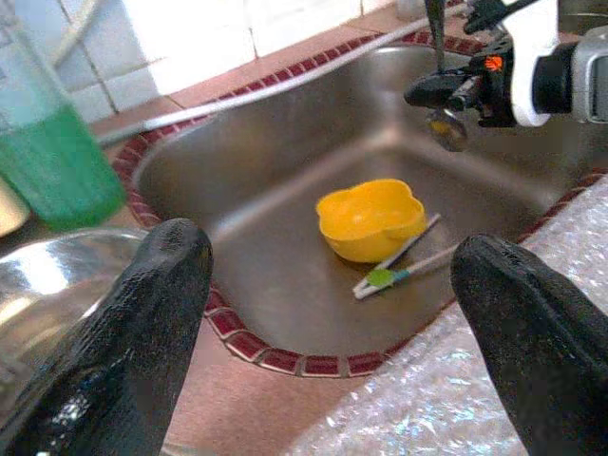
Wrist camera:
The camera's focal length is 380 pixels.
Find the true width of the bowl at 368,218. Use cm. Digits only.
10.8
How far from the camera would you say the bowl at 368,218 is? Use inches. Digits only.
17.2
